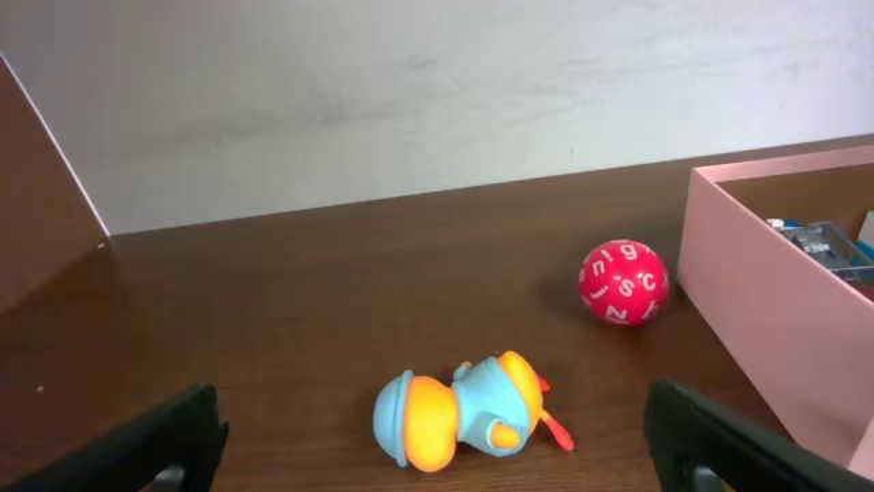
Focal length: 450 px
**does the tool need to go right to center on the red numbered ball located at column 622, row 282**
yes

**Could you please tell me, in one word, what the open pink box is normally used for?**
Storage

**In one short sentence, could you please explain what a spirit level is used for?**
A spirit level is used to check whether a surface is perfectly horizontal or vertical.

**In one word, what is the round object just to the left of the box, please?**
Ball

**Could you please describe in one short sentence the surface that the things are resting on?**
They are resting on a dark brown, wood-like surface.

